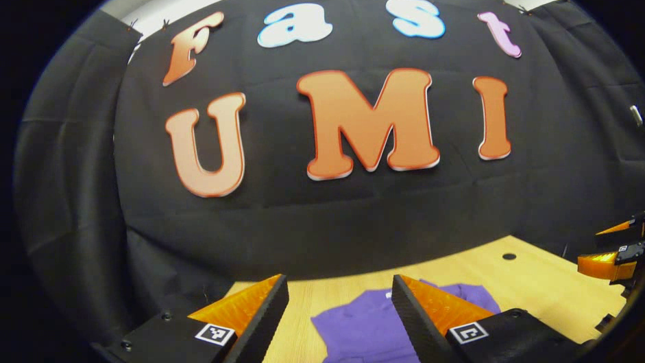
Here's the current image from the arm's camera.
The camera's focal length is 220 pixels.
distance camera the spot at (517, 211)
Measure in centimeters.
62.4
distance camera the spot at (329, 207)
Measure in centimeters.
63.0
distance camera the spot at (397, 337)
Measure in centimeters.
34.7
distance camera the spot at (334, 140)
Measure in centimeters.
57.4
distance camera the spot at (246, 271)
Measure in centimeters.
71.4
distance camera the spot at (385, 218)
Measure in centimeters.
64.1
